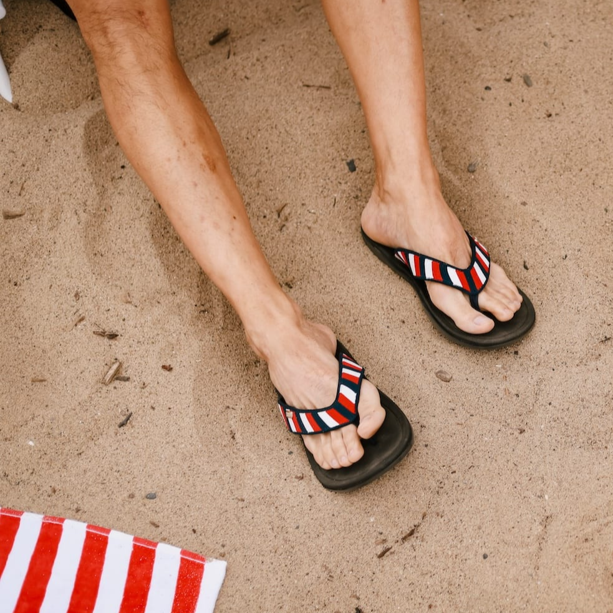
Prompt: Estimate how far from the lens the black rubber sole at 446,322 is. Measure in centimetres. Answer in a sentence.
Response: The camera is 116.0 centimetres from the black rubber sole at 446,322.

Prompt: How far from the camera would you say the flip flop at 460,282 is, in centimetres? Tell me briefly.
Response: Roughly 112.9 centimetres from the viewpoint.

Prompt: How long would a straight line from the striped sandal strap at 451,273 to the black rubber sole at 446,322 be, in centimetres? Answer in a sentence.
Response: I'd say 7.2 centimetres.

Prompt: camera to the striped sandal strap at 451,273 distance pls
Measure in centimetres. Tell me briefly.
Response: About 112.7 centimetres.

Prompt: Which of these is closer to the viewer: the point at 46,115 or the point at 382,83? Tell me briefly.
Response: Going with the point at 382,83.

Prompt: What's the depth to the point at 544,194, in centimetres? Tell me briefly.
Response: 123.7 centimetres, roughly.

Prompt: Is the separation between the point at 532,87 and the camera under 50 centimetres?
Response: no

